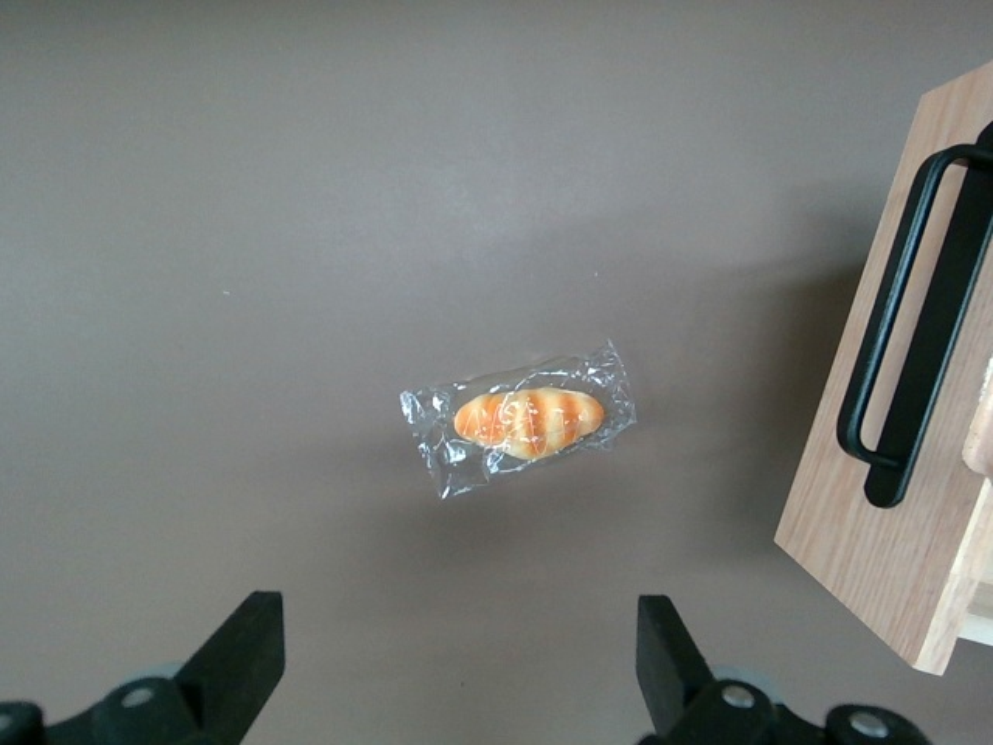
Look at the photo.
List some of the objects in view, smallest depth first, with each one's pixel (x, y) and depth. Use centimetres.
1. wooden drawer: [917, 571], 28.1 cm
2. plastic wrapped bread: [469, 435], 50.7 cm

